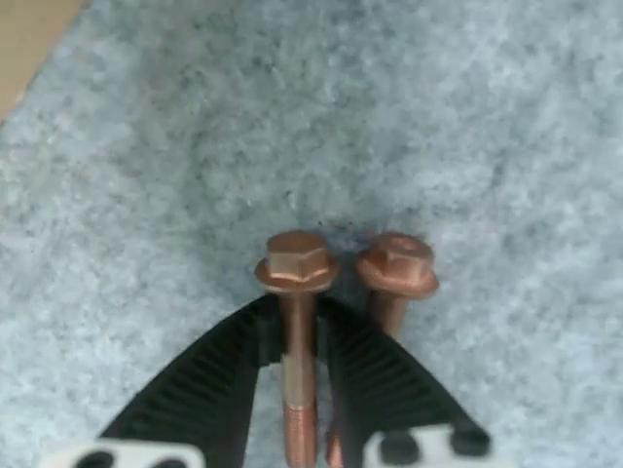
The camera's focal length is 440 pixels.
Looking through the camera, point x=168, y=215 is about 113 mm away.
The direct distance between point x=504, y=62 and point x=96, y=283 works out to 116 mm.
As far as I can tell, point x=96, y=283 is 119 mm from the camera.
From the lens, point x=377, y=225 is about 113 mm away.
The range from the camera to point x=504, y=62 is 101 mm.
Point x=24, y=450 is more remote from the camera than point x=138, y=89 by 35 mm.
The estimated depth of point x=578, y=429 from the camera is 135 mm.
